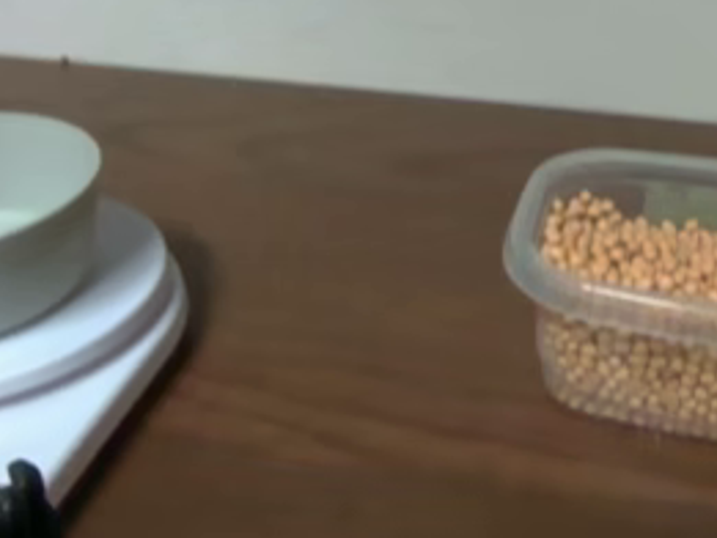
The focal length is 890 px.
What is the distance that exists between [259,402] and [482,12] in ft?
1.118

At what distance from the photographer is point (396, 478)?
1.052 feet

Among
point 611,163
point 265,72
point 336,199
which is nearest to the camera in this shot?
point 611,163

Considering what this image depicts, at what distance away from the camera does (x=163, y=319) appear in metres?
0.370

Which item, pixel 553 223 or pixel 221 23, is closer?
pixel 553 223

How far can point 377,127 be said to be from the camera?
570 millimetres

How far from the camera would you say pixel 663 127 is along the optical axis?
1.870 feet

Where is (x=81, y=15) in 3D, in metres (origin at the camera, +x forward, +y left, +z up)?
(0.675, 0.198, 0.185)

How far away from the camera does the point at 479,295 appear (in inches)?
16.18

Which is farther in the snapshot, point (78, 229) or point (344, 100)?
point (344, 100)

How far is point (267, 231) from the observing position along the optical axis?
1.547 ft

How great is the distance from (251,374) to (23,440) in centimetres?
9.0

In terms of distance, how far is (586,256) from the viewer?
1.112 ft

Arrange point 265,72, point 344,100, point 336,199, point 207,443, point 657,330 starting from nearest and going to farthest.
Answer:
point 657,330
point 207,443
point 336,199
point 344,100
point 265,72

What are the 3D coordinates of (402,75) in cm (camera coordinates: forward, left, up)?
(62.7, -3.3, 13.7)

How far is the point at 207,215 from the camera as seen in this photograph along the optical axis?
0.489 m

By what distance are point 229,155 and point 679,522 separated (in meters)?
0.353

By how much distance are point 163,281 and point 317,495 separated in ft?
0.369

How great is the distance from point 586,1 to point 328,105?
0.184m

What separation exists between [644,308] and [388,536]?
0.114 meters

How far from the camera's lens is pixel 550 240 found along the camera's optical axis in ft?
1.102

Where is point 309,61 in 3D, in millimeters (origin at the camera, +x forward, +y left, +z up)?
(642, 33, 148)

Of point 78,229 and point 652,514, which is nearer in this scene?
point 652,514
